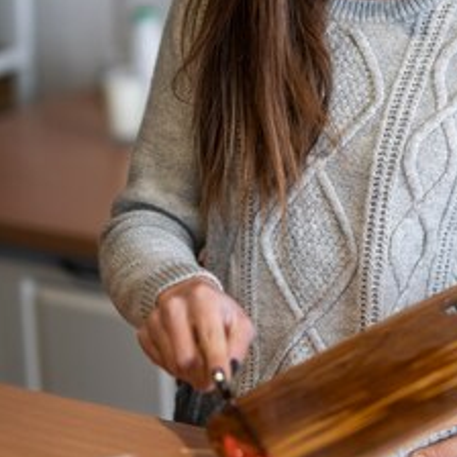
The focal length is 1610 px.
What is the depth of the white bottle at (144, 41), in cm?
296.1
